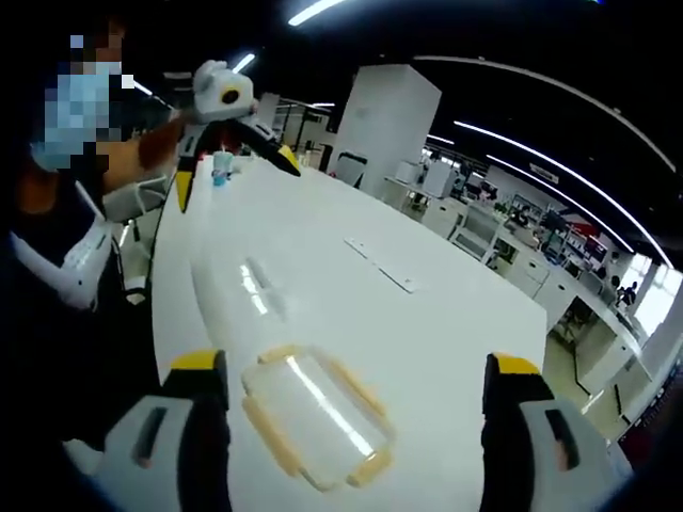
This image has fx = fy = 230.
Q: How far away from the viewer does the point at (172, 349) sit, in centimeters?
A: The distance between the lens and the point at (172, 349) is 24.0 cm.
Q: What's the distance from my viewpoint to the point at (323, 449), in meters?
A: From the viewpoint of this photo, the point at (323, 449) is 0.203 m away.
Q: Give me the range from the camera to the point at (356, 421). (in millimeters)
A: The range from the camera to the point at (356, 421) is 250 mm.
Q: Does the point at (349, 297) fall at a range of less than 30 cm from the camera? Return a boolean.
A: false
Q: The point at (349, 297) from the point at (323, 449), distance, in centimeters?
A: The distance separating the point at (349, 297) and the point at (323, 449) is roughly 32.7 cm.
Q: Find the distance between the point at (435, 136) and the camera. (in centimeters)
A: From the viewpoint of this photo, the point at (435, 136) is 565.0 cm away.
